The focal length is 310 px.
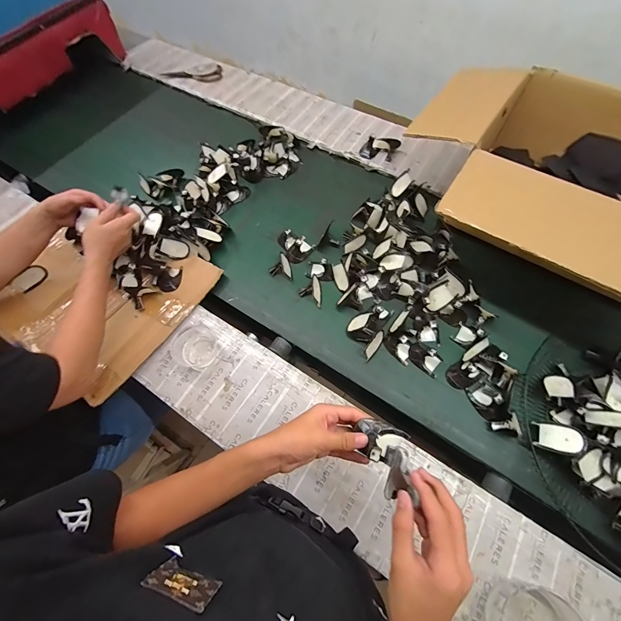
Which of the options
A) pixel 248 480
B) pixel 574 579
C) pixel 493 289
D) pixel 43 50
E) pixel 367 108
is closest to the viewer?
pixel 248 480

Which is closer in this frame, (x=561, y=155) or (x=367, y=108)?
(x=561, y=155)

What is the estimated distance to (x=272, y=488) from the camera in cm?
47.9

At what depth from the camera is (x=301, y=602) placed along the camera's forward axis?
0.300 meters

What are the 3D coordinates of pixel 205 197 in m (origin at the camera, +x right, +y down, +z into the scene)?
(-0.273, -0.292, 0.804)

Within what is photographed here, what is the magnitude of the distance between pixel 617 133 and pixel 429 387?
72.2 centimetres

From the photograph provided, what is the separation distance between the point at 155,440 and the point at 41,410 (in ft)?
2.109

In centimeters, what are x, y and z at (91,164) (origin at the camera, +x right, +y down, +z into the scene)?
(-69.1, -46.1, 97.9)

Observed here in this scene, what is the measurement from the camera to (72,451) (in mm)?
616

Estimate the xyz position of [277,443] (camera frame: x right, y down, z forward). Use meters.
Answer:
(-0.040, 0.163, 0.381)

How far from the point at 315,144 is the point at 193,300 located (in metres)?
0.587

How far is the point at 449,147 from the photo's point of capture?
2.884 ft

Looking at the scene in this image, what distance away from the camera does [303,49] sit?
5.447 ft

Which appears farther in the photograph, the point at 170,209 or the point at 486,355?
the point at 170,209

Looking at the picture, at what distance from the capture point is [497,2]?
1.152 m

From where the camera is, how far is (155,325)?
0.670 m

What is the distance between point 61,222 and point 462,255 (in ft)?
2.965

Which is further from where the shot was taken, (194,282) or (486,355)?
(194,282)

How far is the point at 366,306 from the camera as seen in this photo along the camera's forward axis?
69.7 centimetres

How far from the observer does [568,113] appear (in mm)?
720

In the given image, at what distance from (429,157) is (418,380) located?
625 millimetres

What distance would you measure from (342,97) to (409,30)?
0.447m

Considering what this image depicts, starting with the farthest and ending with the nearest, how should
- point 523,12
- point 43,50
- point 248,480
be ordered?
point 523,12
point 43,50
point 248,480
